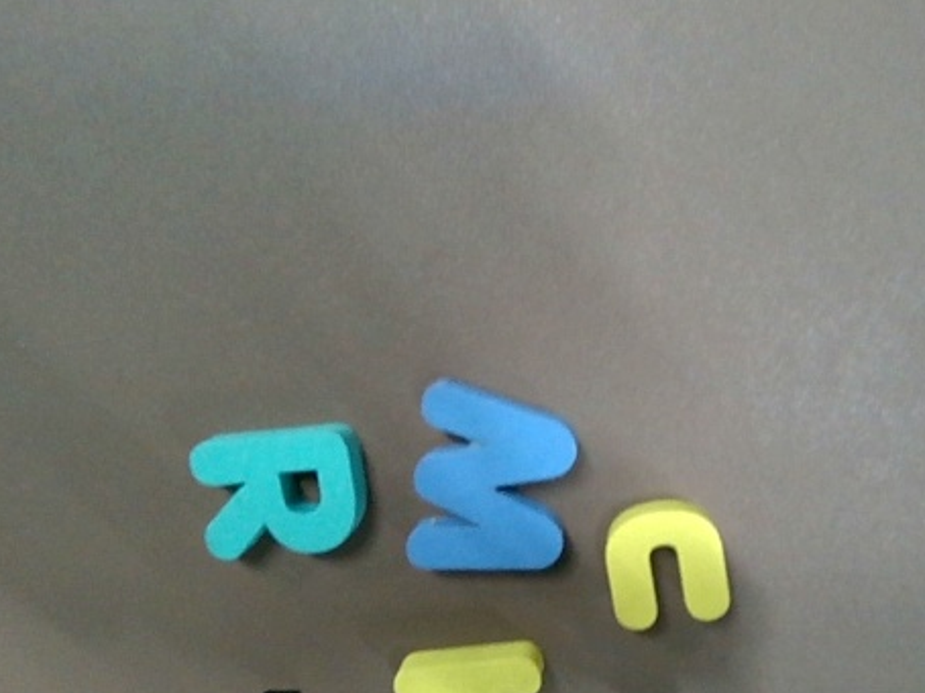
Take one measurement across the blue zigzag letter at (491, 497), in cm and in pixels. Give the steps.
Real size ≈ 3.5 cm
Edge pixels: (484, 569), (503, 397)
Size in the image = √((503 − 484)² + (569 − 397)²) = 173 px
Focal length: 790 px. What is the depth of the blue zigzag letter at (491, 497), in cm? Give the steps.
Depth = focal length × real size ÷ size in the image = 790 × 3.5 ÷ 173 = 16.0 cm
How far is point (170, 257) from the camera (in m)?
0.158
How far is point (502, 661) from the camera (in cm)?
16.3
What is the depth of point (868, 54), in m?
0.141
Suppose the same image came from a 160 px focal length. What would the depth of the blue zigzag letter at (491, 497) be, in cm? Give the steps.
Depth = focal length × real size ÷ size in the image = 160 × 3.5 ÷ 173 = 3.2 cm
